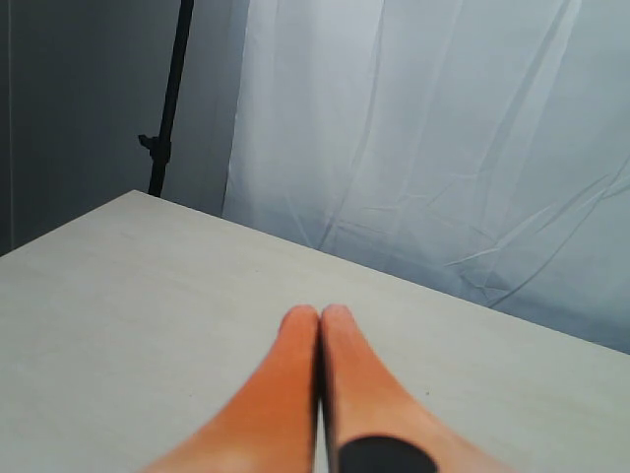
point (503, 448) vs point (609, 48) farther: point (609, 48)
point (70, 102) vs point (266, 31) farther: point (70, 102)
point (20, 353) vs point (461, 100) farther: point (461, 100)
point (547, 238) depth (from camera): 0.706 metres
